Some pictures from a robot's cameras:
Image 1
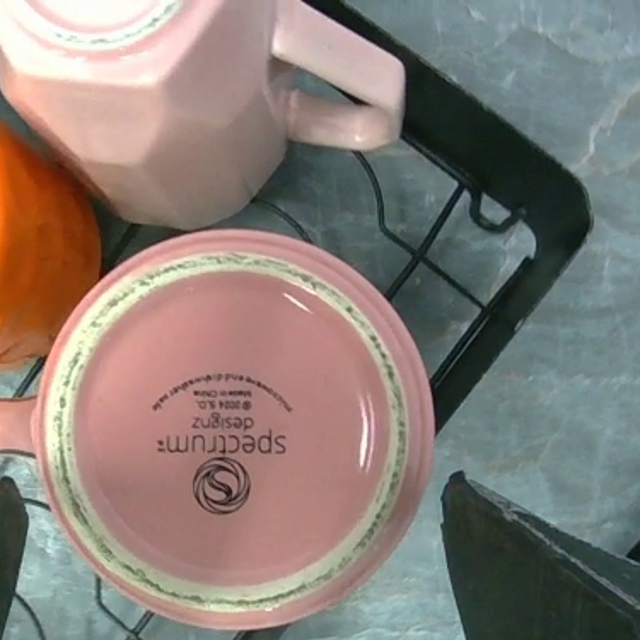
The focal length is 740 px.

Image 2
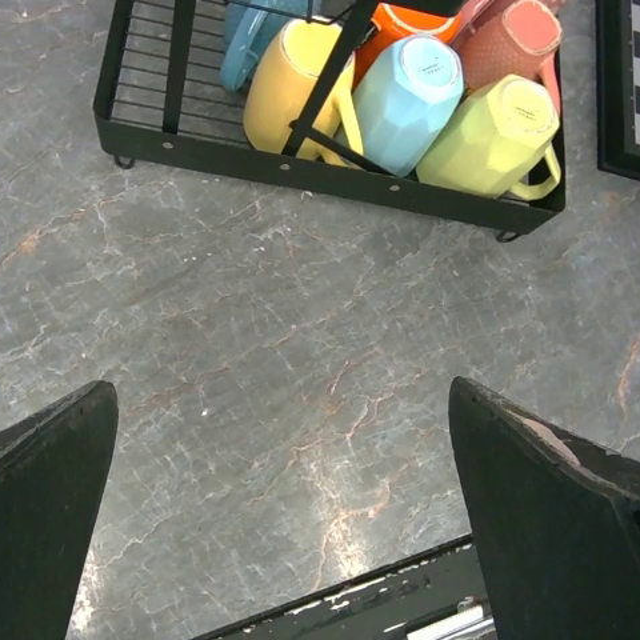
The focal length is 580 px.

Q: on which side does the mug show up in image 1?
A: left
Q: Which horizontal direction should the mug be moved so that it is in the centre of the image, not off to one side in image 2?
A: left
